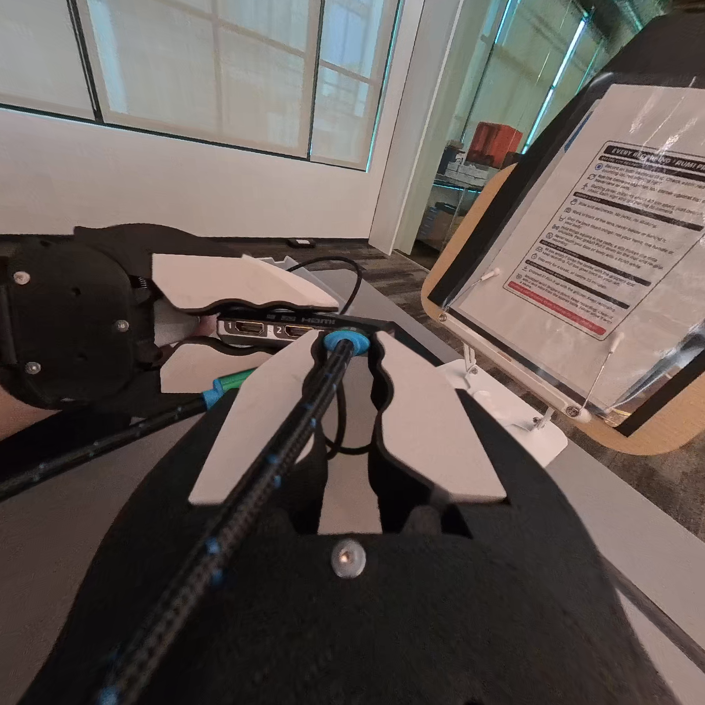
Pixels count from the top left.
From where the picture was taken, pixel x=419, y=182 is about 3259 mm away.
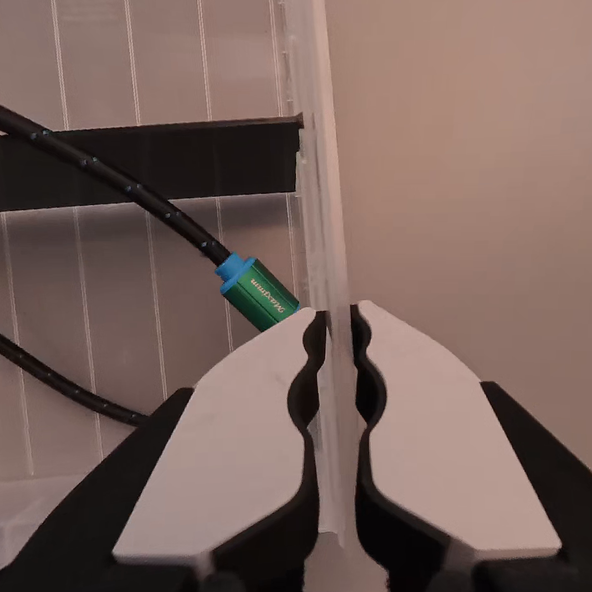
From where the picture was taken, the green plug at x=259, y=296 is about 154 mm away.
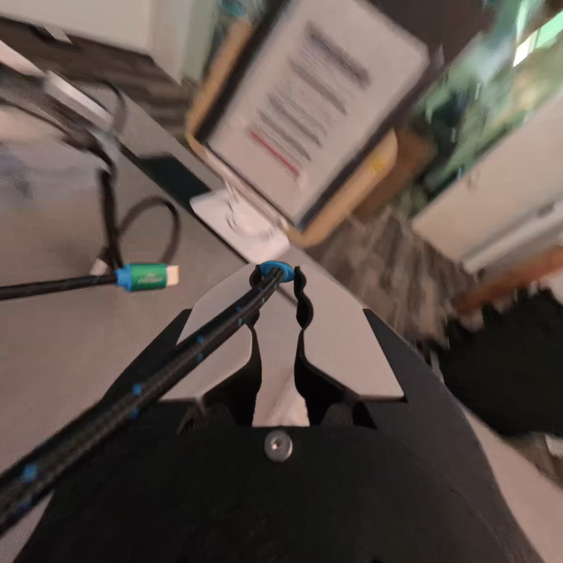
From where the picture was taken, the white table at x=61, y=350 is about 290 mm away.
